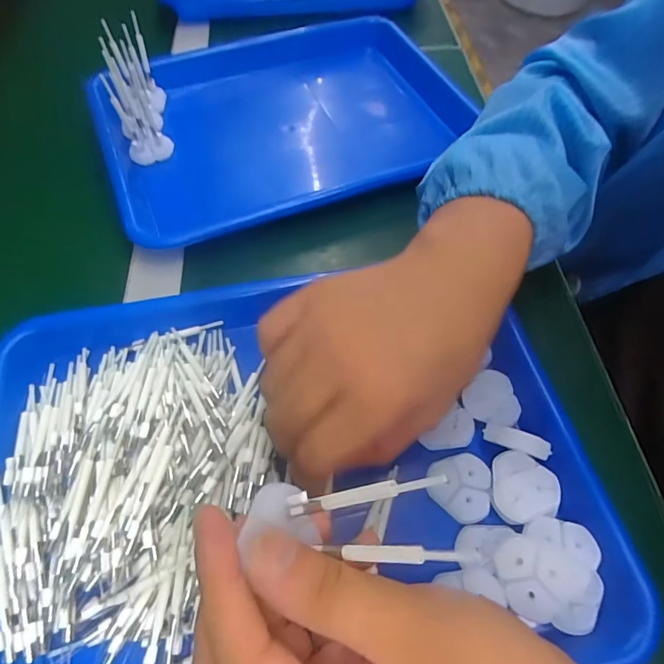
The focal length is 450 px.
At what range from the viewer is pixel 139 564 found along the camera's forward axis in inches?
8.75

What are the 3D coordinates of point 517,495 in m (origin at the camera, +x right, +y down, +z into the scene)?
(0.102, 0.090, 0.246)

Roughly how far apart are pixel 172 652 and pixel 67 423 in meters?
0.129

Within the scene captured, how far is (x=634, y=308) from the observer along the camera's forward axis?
316 millimetres

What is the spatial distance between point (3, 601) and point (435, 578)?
0.702 ft

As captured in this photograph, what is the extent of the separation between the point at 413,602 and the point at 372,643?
1.8 centimetres

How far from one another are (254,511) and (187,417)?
105 millimetres

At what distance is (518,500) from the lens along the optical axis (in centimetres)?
24.5

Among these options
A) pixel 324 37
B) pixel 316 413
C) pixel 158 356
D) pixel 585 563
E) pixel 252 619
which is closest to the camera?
pixel 252 619

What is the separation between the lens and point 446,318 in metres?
0.206

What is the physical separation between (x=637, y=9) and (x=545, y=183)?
0.134m

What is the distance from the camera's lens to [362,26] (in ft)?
1.625

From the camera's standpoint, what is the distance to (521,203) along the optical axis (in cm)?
25.2

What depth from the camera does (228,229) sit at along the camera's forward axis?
341mm

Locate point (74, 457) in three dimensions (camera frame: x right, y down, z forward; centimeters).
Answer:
(-13.5, 6.6, 23.5)

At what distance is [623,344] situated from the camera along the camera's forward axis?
1.052 ft

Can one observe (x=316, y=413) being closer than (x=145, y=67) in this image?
Yes

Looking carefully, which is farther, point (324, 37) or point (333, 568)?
point (324, 37)

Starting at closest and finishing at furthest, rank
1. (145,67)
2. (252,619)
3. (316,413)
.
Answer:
(252,619), (316,413), (145,67)

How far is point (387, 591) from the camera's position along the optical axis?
14.9cm

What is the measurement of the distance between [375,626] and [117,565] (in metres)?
0.132

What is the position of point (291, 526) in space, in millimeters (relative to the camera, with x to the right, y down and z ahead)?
(-15, 72, 166)

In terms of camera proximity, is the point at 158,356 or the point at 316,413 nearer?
the point at 316,413
